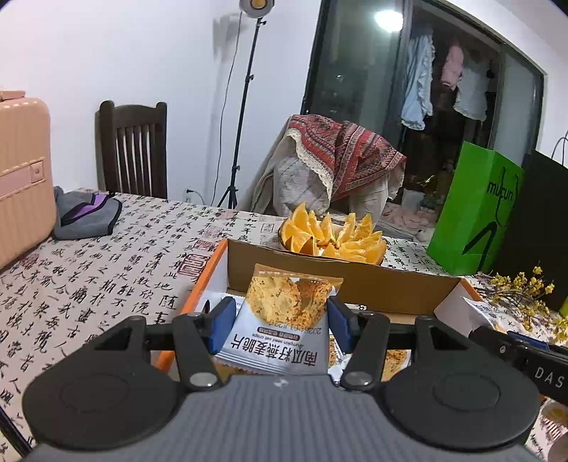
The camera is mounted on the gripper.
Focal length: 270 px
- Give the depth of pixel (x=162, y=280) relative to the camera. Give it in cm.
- 31.4cm
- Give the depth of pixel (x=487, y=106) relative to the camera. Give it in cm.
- 204.5cm
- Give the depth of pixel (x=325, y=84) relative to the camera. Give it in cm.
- 162.3cm
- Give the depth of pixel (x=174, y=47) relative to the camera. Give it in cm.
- 84.2cm
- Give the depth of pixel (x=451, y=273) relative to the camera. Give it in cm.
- 46.5cm
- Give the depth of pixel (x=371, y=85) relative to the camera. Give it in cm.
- 161.9cm
